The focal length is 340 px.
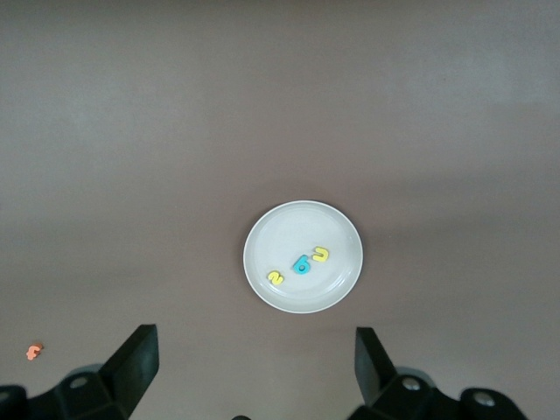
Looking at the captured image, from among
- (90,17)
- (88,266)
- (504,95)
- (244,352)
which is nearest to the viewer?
(90,17)

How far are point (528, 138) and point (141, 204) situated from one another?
644 millimetres

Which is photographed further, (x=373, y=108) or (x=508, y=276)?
(x=508, y=276)

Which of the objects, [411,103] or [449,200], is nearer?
[411,103]

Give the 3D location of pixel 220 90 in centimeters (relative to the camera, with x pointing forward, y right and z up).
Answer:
(51.9, -9.4, 18.6)

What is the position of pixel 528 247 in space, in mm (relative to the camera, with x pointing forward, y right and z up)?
(589, 434, -63)

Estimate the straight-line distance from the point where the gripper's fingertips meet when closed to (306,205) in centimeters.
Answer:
39.4

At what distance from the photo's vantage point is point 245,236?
57.4cm

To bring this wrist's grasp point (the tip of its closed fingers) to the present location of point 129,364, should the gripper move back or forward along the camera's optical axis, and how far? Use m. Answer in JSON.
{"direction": "back", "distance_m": 0.043}

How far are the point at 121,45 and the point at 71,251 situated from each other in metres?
0.345

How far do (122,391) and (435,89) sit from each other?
565mm

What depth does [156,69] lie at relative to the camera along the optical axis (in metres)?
0.510

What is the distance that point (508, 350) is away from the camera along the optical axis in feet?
2.080

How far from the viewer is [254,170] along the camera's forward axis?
0.549 m

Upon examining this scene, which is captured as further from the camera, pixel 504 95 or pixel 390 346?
pixel 390 346

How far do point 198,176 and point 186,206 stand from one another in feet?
0.176

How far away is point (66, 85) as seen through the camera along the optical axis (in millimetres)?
512

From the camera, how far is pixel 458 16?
0.503 meters

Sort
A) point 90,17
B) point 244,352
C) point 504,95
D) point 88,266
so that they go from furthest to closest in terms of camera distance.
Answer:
1. point 244,352
2. point 88,266
3. point 504,95
4. point 90,17

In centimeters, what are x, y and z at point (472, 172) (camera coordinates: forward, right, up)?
(55.7, 31.5, 6.4)

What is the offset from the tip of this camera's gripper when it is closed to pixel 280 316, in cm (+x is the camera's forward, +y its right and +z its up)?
(44.5, 0.8, -12.9)

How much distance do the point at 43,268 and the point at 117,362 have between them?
0.584 meters

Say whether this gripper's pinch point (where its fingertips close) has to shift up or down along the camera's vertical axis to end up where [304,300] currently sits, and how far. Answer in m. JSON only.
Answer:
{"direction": "down", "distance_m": 0.095}

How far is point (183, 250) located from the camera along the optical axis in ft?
1.893

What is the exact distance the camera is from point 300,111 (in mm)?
529

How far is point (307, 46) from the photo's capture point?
50.8cm

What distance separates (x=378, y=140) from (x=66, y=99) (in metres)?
0.490
